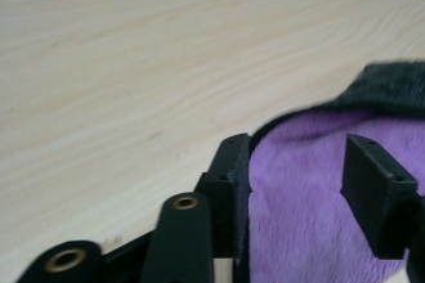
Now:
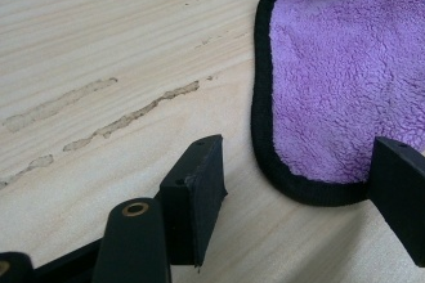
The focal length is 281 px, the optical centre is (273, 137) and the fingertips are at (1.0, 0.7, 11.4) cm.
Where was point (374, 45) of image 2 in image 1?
[327, 194]
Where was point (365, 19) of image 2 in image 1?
[320, 169]
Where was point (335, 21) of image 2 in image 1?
[297, 171]
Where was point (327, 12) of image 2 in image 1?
[291, 163]
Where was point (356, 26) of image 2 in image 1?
[313, 175]
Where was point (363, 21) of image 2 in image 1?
[319, 170]
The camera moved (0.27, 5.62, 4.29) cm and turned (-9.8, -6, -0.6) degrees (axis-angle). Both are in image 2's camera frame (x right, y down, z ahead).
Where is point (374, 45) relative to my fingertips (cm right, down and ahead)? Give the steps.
In image 1: (327, 194)
Lens distortion: small
Corrected for the turn = (327, 194) rotated by (9.8, 6, 0.6) degrees = (357, 147)
Shift in y = 147 - 45 = 102 px
Pixels from centre = 147 - 137 = 10 px
Depth = (focal length * move down - pixels from centre * move ahead) / shift = (281 * 5.62 - 10 * 4.29) / 102 = (1579.22 - 42.9) / 102 = 1536.32 / 102 = 15.1 cm
Right of the camera = (x - centre x) * depth / focal length = (374 - 273) * 15.1 / 281 = 5.4 cm
Down from the camera = (y - centre y) * depth / focal length = (45 - 137) * 15.1 / 281 = -4.9 cm
Offset = (right, down, depth) - fingertips = (5.4, -4.9, 15.1) - (1.0, 0.7, 11.4) = (4.4, -5.6, 3.7) cm
Between the fingers? no
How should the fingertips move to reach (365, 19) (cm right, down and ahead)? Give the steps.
In image 1: (320, 169)
Lens distortion: small
Corrected for the turn = (320, 169) rotated by (9.8, 6, 0.6) degrees = (351, 122)
Shift in y = 122 - 19 = 103 px
Pixels from centre = 122 - 137 = -15 px
Depth = (focal length * move down - pixels from centre * move ahead) / shift = (281 * 5.62 - (-15) * 4.29) / 103 = (1579.22 - (-64.35)) / 103 = 1643.57 / 103 = 16.0 cm
Right of the camera = (x - centre x) * depth / focal length = (365 - 273) * 16.0 / 281 = 5.2 cm
Down from the camera = (y - centre y) * depth / focal length = (19 - 137) * 16.0 / 281 = -6.7 cm
Offset = (right, down, depth) - fingertips = (5.2, -6.7, 16.0) - (1.0, 0.7, 11.4) = (4.2, -7.4, 4.6) cm
Between the fingers? no
